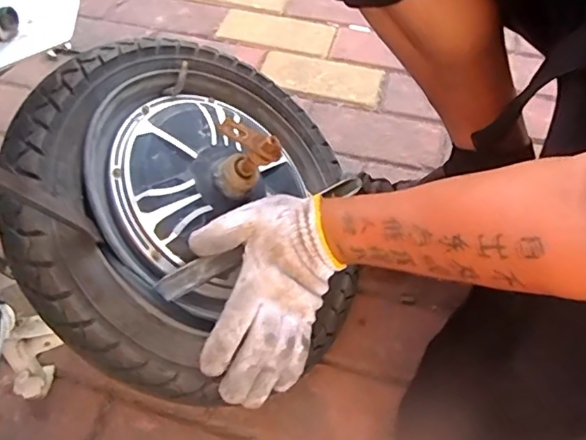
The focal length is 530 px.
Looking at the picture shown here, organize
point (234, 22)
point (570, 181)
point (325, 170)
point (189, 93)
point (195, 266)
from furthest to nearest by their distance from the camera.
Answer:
point (234, 22)
point (325, 170)
point (189, 93)
point (195, 266)
point (570, 181)

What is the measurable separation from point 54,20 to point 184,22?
1.649ft

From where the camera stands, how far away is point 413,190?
0.414 meters

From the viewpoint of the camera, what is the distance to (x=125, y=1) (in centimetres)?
94.6

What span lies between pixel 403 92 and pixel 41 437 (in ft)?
2.173

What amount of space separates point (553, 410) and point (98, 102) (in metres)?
0.436

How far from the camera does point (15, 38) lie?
420 millimetres

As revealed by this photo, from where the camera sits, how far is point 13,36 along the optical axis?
1.379ft

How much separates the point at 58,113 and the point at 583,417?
1.499 feet

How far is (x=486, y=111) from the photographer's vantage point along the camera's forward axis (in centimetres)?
50.9

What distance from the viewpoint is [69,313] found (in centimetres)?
37.7

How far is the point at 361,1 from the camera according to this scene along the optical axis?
466mm

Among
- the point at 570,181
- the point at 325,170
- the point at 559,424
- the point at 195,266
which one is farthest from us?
the point at 325,170

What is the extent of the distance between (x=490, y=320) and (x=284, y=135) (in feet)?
0.995

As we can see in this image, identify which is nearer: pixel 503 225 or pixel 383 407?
pixel 503 225

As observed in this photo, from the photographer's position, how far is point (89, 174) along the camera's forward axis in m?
0.438

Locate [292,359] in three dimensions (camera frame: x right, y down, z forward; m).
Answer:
(-0.001, 0.119, 0.449)

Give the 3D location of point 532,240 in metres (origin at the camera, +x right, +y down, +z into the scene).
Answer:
(0.136, 0.011, 0.308)

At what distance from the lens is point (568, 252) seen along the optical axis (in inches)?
11.56

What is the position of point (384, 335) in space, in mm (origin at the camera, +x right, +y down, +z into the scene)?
(100, 126, 583)

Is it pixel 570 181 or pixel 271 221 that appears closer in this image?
pixel 570 181

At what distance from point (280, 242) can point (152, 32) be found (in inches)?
24.59

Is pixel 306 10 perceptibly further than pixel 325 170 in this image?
Yes
